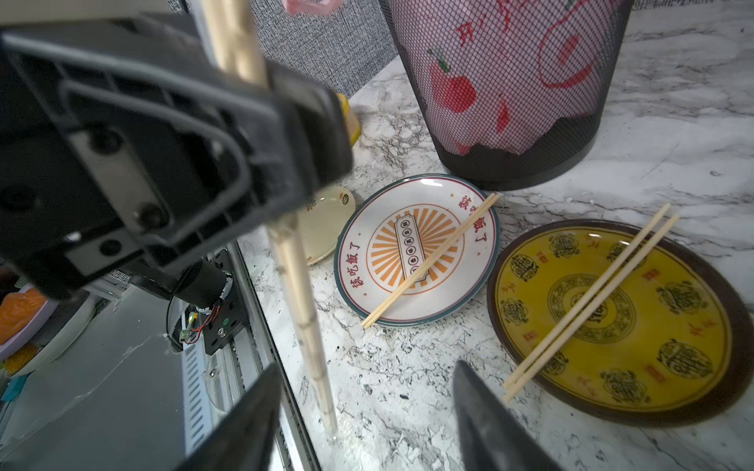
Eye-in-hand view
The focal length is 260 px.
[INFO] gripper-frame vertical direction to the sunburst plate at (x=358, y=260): Down
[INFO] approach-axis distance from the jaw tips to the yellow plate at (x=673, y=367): 58 millimetres
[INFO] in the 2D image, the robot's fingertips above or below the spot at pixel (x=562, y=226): Below
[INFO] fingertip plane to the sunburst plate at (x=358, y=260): 233 millimetres
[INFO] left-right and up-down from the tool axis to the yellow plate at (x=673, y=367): Right 204 millimetres; down 68 millimetres
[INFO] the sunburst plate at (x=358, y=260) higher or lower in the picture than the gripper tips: Higher
